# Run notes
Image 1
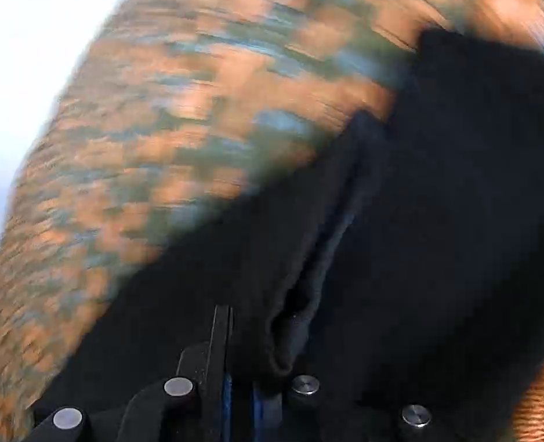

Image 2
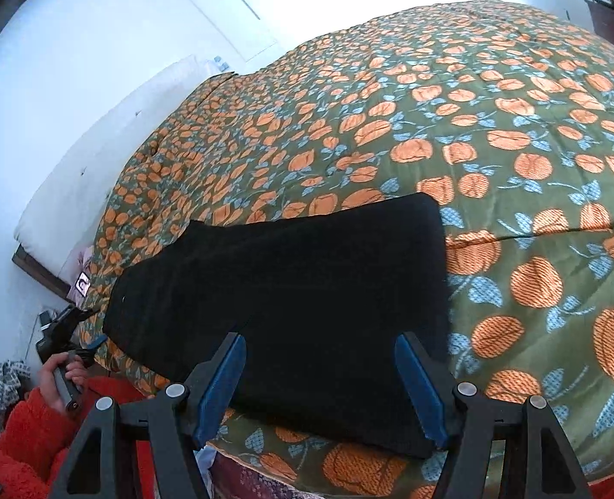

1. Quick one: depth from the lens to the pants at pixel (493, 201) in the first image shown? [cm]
11.8
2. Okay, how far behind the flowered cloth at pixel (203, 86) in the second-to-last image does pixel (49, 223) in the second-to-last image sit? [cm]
37.3
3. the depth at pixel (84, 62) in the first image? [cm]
120.2
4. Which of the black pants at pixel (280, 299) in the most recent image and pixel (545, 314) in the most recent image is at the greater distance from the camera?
black pants at pixel (280, 299) in the most recent image
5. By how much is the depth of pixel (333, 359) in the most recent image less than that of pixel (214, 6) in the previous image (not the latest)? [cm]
23.2
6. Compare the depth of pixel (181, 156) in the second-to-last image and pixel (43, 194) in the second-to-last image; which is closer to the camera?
pixel (181, 156) in the second-to-last image
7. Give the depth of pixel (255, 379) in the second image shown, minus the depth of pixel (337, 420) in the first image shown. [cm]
10.4
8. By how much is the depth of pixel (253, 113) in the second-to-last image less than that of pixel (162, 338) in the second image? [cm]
4.3
